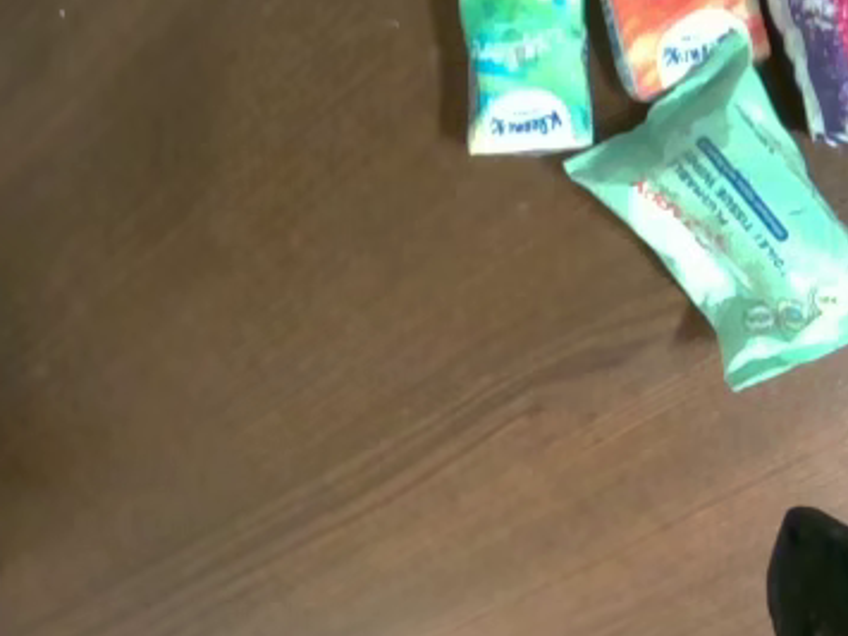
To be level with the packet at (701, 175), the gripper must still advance 21.1 centimetres.
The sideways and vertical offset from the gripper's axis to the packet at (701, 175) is 12.4 centimetres right and 2.0 centimetres down.
